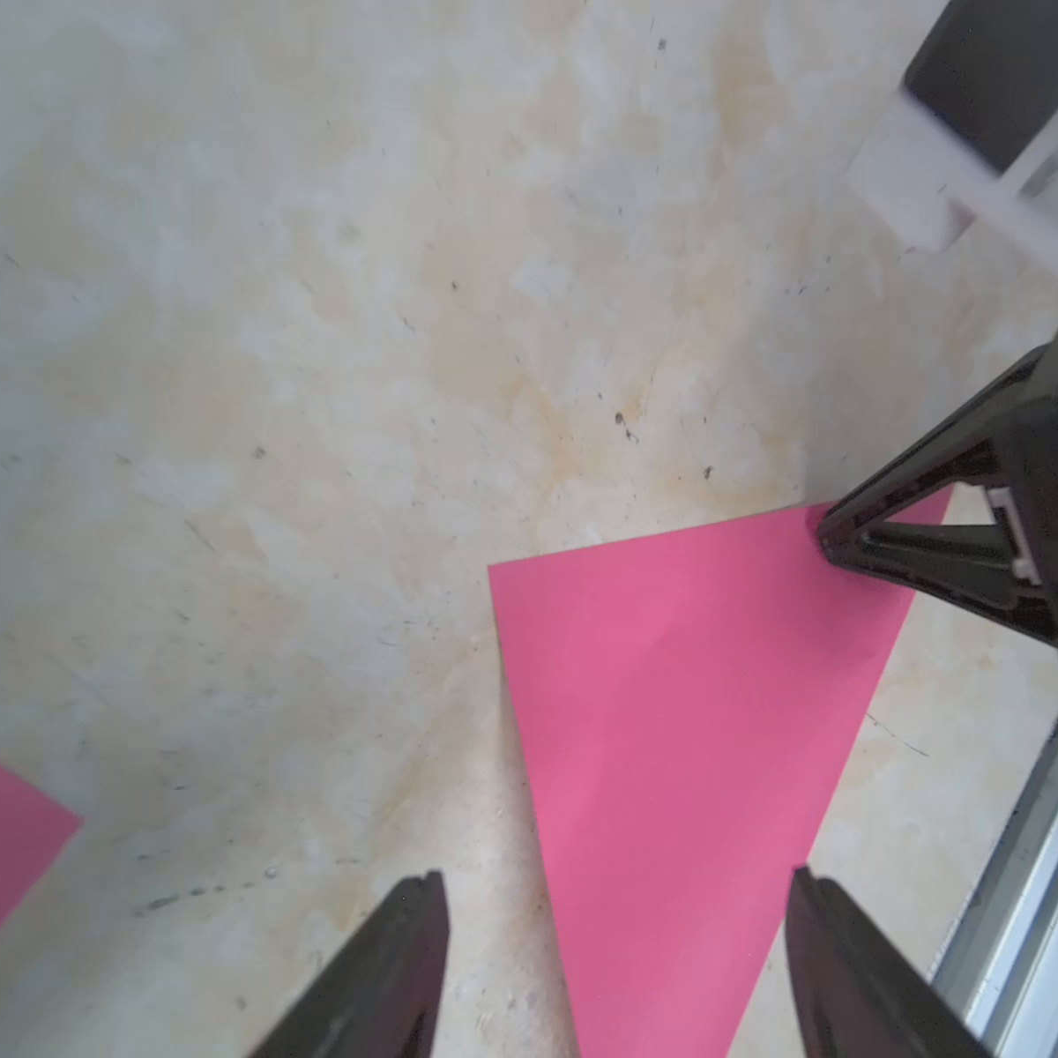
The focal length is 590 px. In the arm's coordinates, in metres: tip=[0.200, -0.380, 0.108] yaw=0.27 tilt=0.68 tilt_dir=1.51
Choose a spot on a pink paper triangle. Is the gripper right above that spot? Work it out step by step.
Pink paper triangle: at (667, 733)
Where the gripper would land: (518, 778)
Gap right in the picture ≈ 0.049 m
Gap up in the picture ≈ 0.011 m
Picture right, in the arm's axes = (cos(yaw), sin(yaw)) = (cos(0.27), sin(0.27)) = (0.964, 0.267)
Picture up, in the arm's axes = (-sin(yaw), cos(yaw)) = (-0.267, 0.964)
Move = gap right × picture right + gap up × picture up = 0.049 × (0.964, 0.267) + 0.011 × (-0.267, 0.964) = (0.044, 0.024) m
Target = tip + move = (0.200, -0.380) + (0.044, 0.024) = (0.244, -0.356) m
Length of the move = √(0.044² + 0.024²) = 0.050 m
Lined up (within 0.02 m)? 0.050 ≥ 0.02, so no
